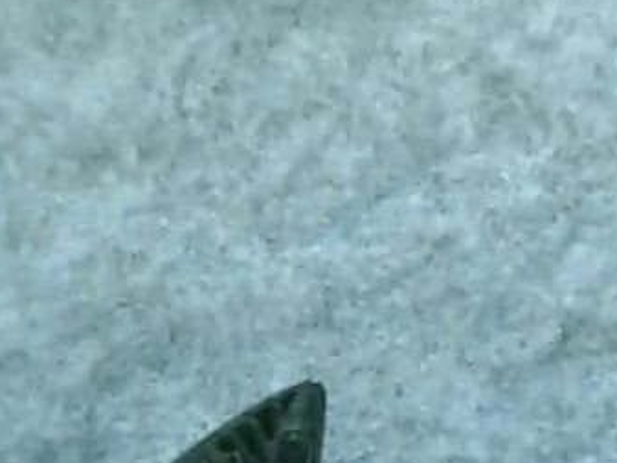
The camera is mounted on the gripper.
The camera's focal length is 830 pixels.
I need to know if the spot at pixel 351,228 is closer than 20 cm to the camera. yes
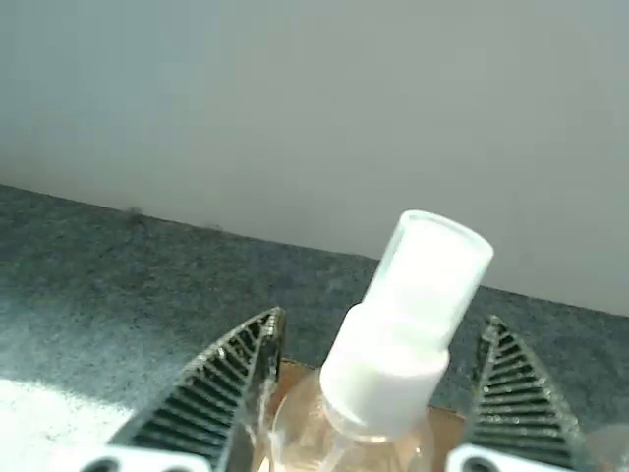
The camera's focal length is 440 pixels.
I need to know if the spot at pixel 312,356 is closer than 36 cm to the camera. yes
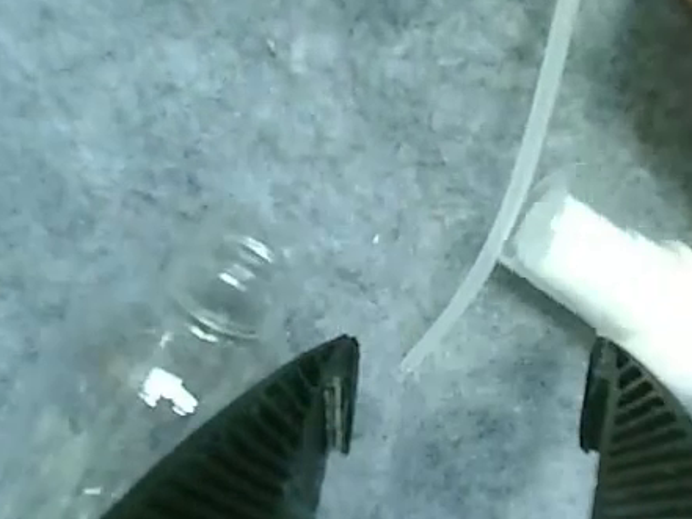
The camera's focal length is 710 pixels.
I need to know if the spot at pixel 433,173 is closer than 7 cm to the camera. no
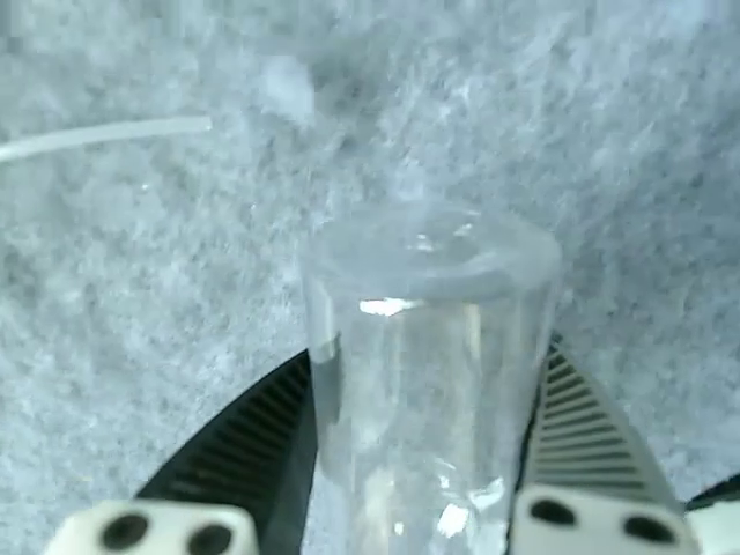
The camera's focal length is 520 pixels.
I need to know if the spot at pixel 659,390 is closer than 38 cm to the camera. yes
